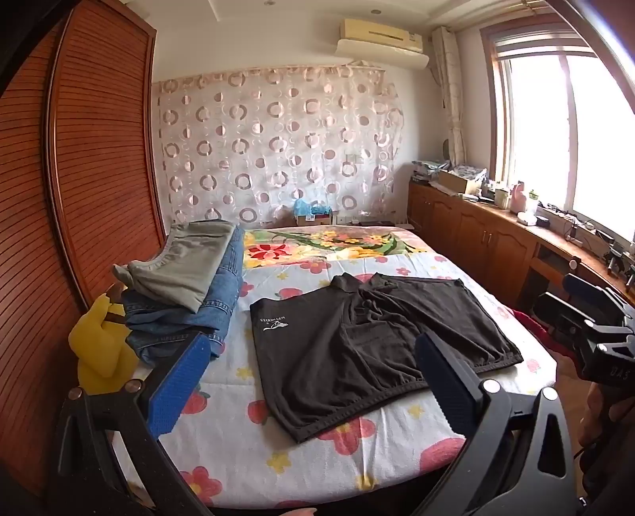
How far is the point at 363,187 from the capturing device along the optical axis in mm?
2159

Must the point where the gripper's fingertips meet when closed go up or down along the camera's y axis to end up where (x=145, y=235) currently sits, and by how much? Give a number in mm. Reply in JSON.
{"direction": "up", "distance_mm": 192}

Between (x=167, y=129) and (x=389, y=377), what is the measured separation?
2.38 metres

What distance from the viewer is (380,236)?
4.983 ft

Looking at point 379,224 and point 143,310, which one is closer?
point 143,310

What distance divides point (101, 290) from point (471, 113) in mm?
2783

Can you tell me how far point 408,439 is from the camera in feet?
0.68

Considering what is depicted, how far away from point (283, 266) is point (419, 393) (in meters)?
0.40

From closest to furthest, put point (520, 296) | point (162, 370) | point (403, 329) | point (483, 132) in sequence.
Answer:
point (162, 370)
point (403, 329)
point (520, 296)
point (483, 132)

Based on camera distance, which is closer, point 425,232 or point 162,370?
point 162,370

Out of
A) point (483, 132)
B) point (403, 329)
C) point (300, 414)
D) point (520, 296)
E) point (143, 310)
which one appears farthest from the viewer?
point (483, 132)

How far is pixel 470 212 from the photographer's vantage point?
1483 millimetres

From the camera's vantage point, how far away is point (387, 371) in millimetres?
285

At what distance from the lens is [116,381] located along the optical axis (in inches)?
13.86

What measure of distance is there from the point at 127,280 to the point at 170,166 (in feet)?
6.75

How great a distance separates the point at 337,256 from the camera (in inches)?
48.93

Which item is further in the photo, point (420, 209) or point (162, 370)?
point (420, 209)

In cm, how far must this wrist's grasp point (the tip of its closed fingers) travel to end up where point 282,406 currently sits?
18.2

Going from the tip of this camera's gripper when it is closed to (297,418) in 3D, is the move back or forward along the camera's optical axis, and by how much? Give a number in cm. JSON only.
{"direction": "forward", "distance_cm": 11.0}

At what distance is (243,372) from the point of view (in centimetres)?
30.2

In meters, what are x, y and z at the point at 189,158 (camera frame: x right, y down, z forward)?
(-1.077, -0.963, 1.825)

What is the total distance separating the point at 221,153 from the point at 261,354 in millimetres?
2021

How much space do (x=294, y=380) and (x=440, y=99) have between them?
2.74 meters

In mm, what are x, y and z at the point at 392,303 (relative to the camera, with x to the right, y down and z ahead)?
(141, 63, 409)

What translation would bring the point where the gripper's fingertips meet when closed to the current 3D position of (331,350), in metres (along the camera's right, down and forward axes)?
(0.029, 0.081, 0.201)

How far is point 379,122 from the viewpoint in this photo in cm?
189.5

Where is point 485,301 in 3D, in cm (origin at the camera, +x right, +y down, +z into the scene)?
(36.2, 7.0, 41.5)
